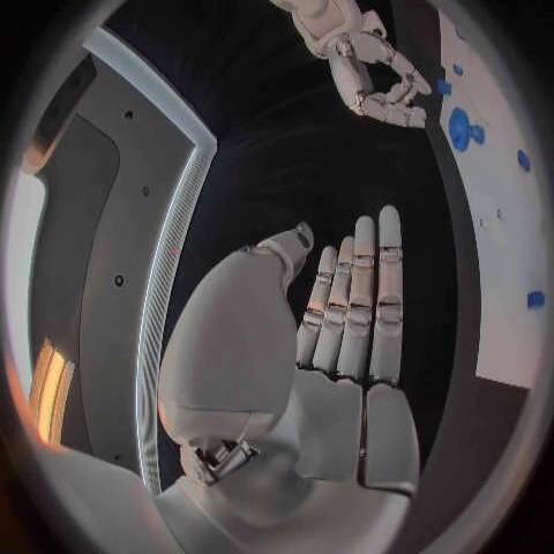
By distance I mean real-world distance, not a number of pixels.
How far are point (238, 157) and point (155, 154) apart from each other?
0.745 meters

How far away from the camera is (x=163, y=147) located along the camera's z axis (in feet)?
3.275

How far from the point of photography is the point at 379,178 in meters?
0.567

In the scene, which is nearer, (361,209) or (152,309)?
(361,209)

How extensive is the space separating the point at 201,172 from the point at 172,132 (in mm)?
458

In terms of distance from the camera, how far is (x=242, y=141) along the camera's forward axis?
121.4 centimetres

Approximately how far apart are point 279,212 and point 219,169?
0.919 metres

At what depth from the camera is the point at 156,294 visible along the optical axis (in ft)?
3.690

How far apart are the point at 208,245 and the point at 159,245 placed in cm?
53.0

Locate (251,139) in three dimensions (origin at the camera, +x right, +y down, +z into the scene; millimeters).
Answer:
(-239, -960, 1154)

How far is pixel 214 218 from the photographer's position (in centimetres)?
109.7

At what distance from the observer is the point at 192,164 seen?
1.283 meters

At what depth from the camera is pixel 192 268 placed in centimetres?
109.6

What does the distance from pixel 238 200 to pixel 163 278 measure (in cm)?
86.6

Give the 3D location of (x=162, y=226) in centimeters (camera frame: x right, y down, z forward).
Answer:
(-101.6, -35.7, 112.9)

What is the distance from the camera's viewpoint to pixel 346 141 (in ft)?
2.256

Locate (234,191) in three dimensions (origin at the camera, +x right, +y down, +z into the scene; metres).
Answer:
(-0.316, -0.501, 1.050)

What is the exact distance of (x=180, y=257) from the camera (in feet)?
4.090

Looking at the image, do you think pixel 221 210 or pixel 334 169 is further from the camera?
pixel 221 210

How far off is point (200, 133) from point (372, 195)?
172.8 cm

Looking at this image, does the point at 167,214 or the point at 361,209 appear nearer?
the point at 361,209
